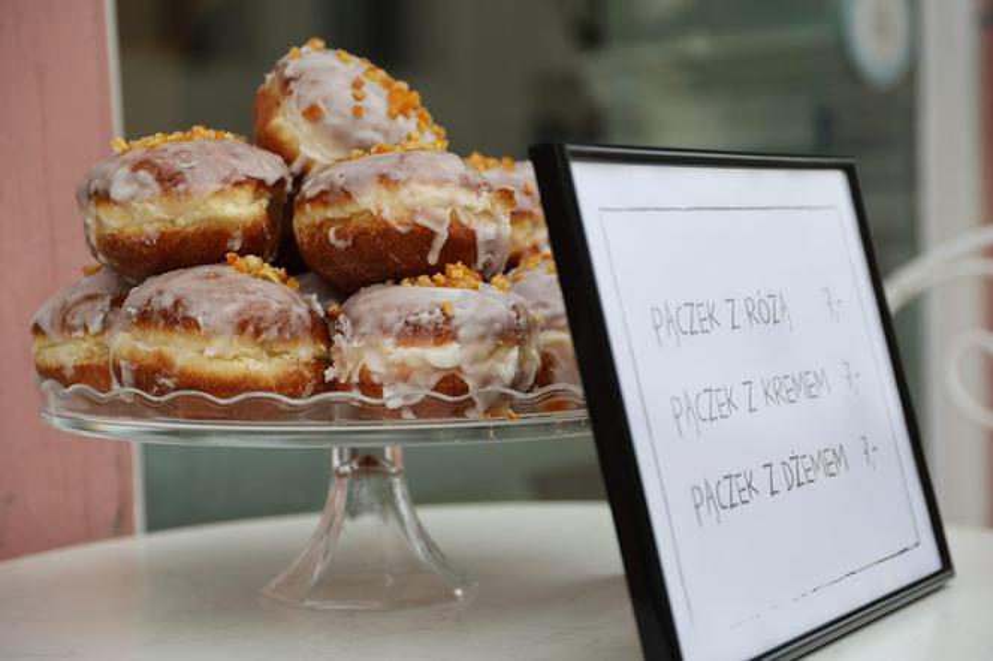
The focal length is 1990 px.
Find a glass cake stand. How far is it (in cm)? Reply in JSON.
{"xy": [362, 471], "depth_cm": 91.5}
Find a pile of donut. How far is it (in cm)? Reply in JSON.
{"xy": [314, 254], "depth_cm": 86.5}
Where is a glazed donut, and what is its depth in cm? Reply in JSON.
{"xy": [220, 334], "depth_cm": 82.4}
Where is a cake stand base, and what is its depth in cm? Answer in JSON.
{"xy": [370, 545], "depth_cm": 91.6}
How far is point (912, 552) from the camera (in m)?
0.844
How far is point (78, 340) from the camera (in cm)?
87.9
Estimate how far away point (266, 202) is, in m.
0.877
